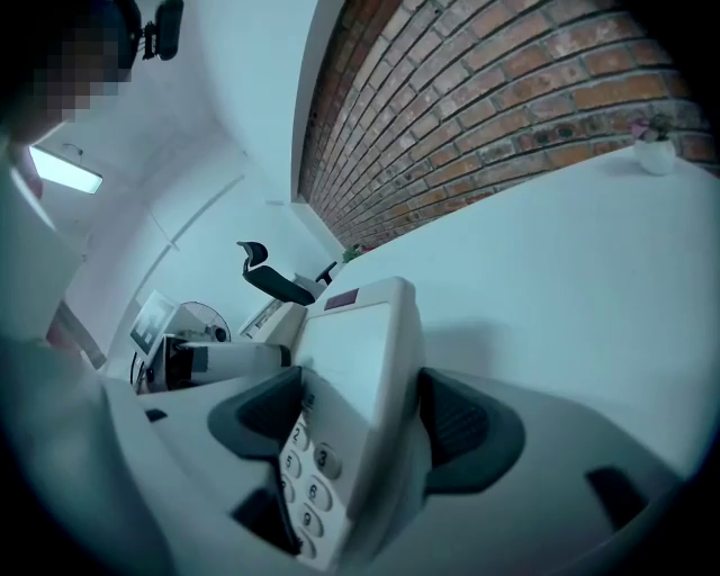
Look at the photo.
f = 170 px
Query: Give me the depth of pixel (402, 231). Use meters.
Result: Pixel (402, 231) sits about 0.934 meters away.
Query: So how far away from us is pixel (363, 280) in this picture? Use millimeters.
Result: Estimated at 352 millimeters.
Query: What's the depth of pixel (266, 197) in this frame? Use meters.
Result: I'd estimate 1.750 meters.
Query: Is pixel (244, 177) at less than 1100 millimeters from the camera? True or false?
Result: False
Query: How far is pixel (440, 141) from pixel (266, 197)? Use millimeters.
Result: About 2014 millimeters, straight-line.
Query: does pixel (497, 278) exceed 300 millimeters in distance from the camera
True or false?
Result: False
